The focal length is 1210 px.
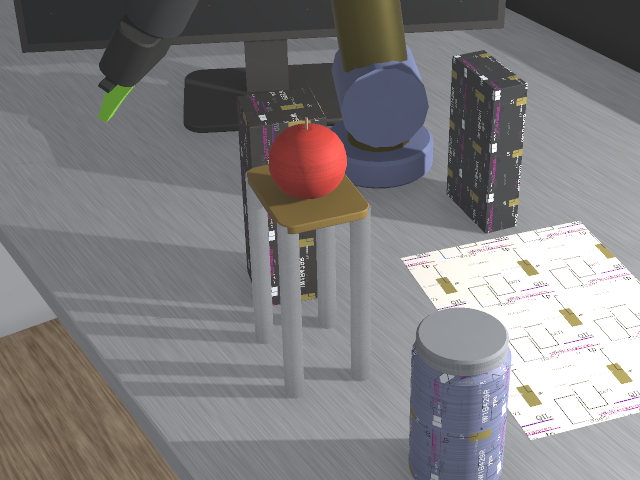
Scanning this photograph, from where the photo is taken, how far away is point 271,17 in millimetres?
1519

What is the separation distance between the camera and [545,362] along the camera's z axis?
1.118 meters

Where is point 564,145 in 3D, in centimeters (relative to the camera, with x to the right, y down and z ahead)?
(29.6, -11.4, 146.6)

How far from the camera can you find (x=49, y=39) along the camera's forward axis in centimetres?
151.2

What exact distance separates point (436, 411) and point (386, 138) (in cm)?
50.1

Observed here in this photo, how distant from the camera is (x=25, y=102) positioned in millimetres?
1594

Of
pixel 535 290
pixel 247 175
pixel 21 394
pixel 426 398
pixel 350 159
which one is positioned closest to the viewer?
pixel 426 398

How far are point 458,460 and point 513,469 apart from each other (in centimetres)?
7.8

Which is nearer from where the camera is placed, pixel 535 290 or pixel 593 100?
pixel 535 290

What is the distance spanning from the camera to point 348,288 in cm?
122.4

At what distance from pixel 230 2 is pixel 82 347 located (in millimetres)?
525

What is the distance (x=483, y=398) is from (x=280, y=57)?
75.8 centimetres

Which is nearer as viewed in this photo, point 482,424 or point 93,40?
point 482,424

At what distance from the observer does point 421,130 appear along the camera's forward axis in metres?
1.431

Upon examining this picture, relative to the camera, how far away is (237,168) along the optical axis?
4.707 ft

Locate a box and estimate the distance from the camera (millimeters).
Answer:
(486, 140), 1251 millimeters

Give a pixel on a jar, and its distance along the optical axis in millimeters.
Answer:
(459, 396), 910 millimeters

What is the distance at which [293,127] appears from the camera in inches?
39.42

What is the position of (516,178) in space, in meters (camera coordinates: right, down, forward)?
(0.208, -0.065, 1.280)
